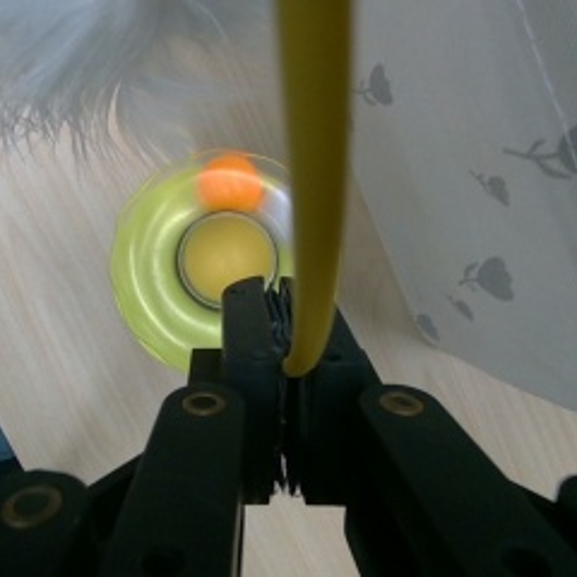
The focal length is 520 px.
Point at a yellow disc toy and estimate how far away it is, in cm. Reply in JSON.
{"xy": [198, 270], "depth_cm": 17.8}
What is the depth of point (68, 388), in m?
0.32
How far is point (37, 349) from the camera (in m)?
0.32
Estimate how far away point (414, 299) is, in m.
0.31
